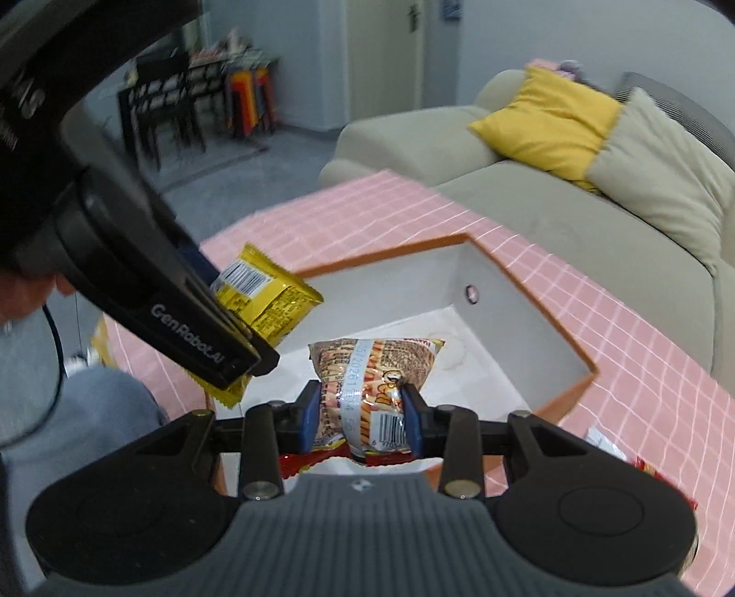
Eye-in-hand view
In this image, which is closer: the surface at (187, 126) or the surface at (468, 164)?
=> the surface at (468, 164)
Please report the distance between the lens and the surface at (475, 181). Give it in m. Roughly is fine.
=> 0.8 m
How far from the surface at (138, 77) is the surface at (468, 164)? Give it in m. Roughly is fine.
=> 2.4 m
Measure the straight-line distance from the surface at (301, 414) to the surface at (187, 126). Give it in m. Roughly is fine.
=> 3.1 m
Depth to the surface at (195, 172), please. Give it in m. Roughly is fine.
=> 1.9 m
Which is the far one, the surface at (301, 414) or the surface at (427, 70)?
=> the surface at (427, 70)
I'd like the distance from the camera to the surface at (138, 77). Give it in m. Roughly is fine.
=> 1.6 m
